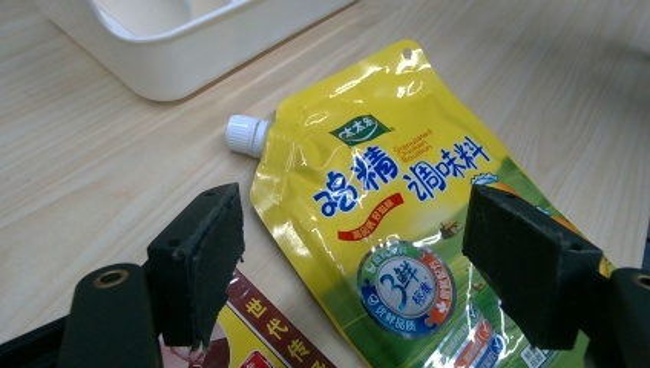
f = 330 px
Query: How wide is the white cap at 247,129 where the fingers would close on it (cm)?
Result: 1.9
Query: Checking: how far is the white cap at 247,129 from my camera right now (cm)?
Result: 17.4
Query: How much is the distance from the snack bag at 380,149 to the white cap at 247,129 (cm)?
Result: 7.1
